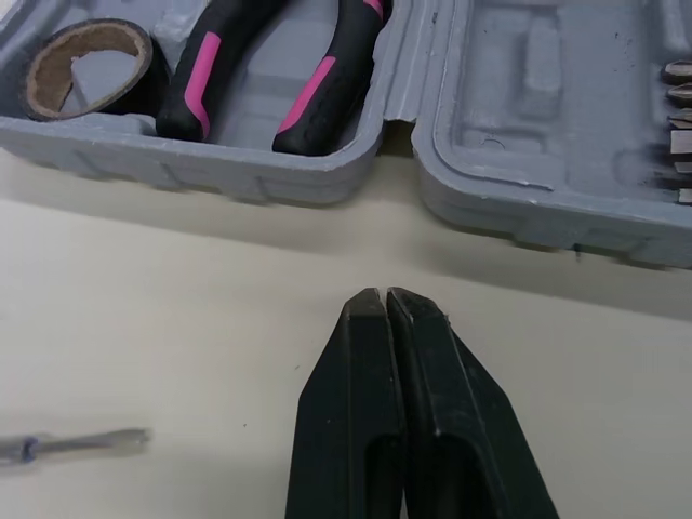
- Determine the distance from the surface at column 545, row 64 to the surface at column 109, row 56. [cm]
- 13.0 centimetres
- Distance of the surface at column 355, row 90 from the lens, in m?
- 0.114 metres
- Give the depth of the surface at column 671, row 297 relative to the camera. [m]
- 0.099 metres
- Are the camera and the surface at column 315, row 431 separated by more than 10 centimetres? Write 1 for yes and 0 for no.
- 0
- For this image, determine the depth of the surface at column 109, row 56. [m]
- 0.132 metres
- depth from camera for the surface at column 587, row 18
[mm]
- 132 millimetres
